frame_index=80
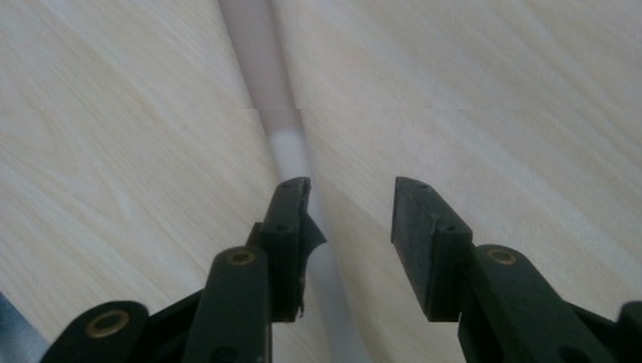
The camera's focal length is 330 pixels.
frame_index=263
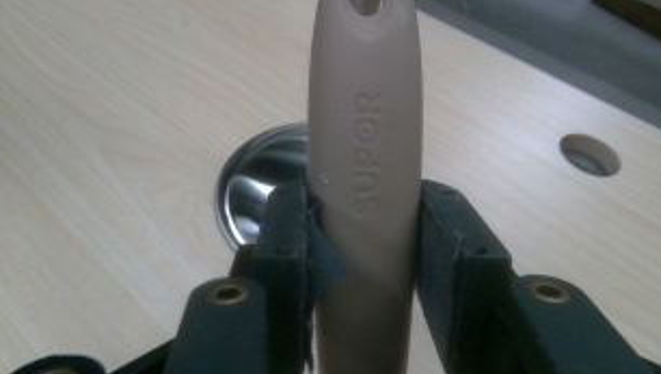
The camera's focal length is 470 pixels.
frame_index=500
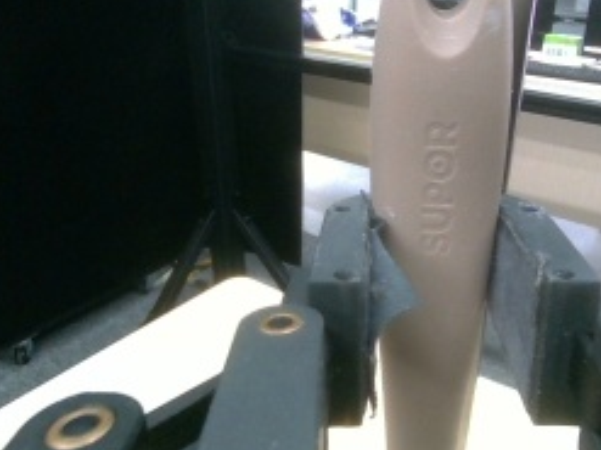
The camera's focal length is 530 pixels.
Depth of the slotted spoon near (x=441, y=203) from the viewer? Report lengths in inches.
About 3.6 inches.
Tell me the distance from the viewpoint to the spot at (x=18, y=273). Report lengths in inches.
About 53.7 inches.
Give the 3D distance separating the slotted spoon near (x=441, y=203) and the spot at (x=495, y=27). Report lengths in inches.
About 1.2 inches.
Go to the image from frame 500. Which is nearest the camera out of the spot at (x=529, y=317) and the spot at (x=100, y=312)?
The spot at (x=529, y=317).
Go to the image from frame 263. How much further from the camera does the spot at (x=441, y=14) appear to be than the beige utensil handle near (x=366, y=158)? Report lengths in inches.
About 66.5 inches.
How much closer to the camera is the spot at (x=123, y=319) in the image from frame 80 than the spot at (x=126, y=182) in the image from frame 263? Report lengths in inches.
10.1 inches.
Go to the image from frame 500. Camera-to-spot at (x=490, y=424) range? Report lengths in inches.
About 18.8 inches.
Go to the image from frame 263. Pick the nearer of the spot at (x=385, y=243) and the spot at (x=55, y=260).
The spot at (x=385, y=243).
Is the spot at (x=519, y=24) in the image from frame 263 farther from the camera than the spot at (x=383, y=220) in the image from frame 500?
Yes.
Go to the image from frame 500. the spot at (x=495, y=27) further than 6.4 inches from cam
No.
